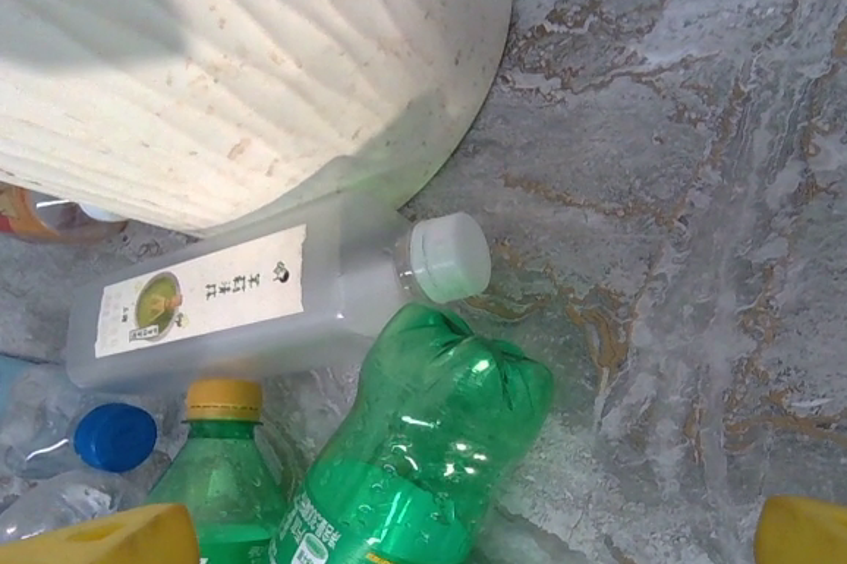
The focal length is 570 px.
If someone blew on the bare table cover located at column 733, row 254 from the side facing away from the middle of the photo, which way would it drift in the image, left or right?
left
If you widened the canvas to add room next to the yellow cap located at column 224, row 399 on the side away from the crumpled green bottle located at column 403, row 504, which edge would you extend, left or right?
left
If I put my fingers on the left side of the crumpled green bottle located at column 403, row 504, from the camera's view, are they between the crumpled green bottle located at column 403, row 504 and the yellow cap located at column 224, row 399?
yes
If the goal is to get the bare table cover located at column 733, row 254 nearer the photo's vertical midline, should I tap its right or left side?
right
